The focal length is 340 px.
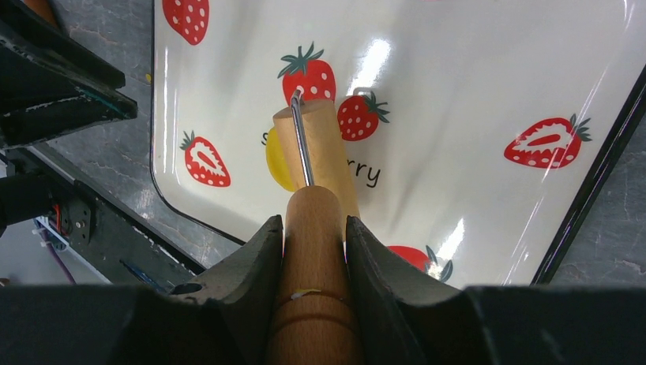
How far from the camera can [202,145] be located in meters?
0.330

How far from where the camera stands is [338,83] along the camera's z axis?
0.255m

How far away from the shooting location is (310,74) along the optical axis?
262mm

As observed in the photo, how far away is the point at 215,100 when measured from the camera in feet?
1.014

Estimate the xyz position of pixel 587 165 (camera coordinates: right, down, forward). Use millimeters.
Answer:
(154, -10, 199)

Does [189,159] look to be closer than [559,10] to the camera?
No

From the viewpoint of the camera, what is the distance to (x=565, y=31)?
189 millimetres

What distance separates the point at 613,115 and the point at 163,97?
35.4 centimetres

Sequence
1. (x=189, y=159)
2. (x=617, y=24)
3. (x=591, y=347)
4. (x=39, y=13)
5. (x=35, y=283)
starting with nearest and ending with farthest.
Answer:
(x=591, y=347)
(x=617, y=24)
(x=189, y=159)
(x=39, y=13)
(x=35, y=283)

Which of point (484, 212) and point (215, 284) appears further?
point (484, 212)

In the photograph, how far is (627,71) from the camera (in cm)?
18.1

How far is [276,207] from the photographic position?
310mm

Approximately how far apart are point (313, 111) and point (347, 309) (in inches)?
5.18

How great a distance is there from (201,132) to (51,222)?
34.6cm

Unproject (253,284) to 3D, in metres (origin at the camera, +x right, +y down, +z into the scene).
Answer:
(-0.016, 0.023, 0.077)

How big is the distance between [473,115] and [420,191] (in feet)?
0.206

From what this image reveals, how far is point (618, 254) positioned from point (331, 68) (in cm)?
22.1

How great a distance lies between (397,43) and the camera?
22.9cm

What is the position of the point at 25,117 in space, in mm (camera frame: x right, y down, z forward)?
(-186, -41, 209)

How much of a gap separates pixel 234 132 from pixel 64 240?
14.97 inches

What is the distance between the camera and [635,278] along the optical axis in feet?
0.678

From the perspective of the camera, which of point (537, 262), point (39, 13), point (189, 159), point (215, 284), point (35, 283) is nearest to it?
point (215, 284)

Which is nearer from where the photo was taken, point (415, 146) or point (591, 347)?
point (591, 347)
